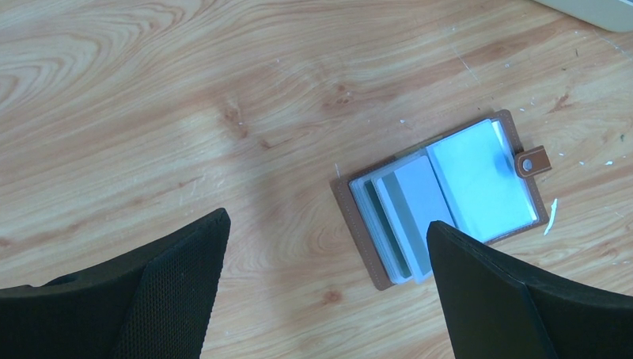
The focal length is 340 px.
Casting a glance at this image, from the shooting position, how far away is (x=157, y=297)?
89 mm

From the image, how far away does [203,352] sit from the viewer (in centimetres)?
29.4

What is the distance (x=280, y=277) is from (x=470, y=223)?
6.59 inches

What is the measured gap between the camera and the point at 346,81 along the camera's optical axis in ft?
0.933

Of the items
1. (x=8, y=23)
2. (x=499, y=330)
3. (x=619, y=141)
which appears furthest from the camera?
(x=619, y=141)

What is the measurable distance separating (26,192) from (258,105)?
0.200 m

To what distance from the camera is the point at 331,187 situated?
0.289m

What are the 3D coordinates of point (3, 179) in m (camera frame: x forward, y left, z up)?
(0.281, 0.250, 0.000)

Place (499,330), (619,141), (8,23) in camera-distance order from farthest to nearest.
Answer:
(619,141)
(8,23)
(499,330)

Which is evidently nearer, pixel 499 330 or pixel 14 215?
pixel 499 330

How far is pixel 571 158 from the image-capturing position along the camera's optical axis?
29.4 cm

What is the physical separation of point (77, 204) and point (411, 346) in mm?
308

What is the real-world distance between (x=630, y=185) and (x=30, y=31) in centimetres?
52.5

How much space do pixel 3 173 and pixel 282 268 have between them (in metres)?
0.236

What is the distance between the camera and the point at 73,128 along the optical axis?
28.0cm

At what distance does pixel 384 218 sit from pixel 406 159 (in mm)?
51

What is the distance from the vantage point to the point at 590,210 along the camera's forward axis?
298 millimetres

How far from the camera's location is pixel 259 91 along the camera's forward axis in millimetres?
283

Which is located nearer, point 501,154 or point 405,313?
point 501,154

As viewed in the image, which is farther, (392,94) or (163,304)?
(392,94)

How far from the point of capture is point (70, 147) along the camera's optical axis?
0.921 ft

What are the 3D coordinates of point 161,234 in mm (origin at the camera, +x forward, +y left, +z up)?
(287, 128, -45)

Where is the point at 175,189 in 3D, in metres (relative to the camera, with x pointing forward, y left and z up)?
(0.285, 0.116, -0.008)
